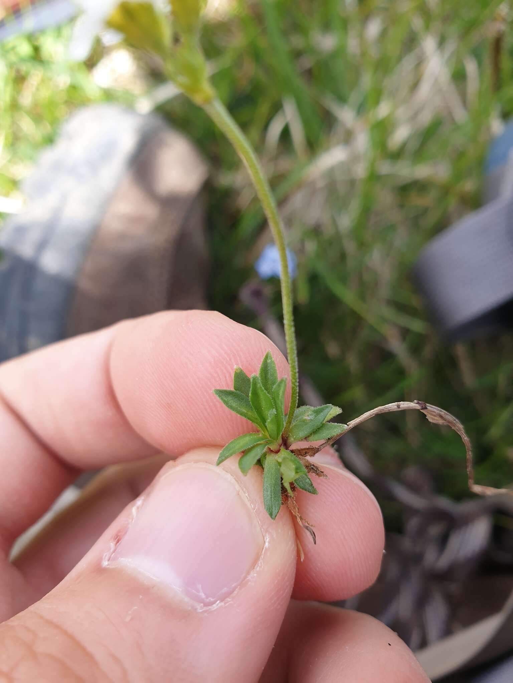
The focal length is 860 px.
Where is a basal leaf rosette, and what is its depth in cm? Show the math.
Pixel: (272, 433)
Endpoints: (262, 361), (293, 496)
Apparent size = sqrt((293 - 262)^2 + (496 - 361)^2) = 139 px
Actual size: about 1.5 cm
Depth = focal length * actual size / apparent size = 860 * 1.5 / 139 = 9.3 cm
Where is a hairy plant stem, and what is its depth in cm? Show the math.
Pixel: (276, 229)
Endpoints: (215, 97), (287, 434)
Apparent size = sqrt((287 - 215)^2 + (434 - 97)^2) = 345 px
Actual size: about 3.5 cm
Depth = focal length * actual size / apparent size = 860 * 3.5 / 345 = 8.7 cm
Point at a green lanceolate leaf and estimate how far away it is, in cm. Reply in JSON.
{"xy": [272, 487], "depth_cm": 9.4}
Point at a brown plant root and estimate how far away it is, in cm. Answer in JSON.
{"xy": [300, 520], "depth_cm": 9.8}
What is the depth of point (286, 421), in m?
0.10
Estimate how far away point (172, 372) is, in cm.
10.7
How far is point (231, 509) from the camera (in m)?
0.10
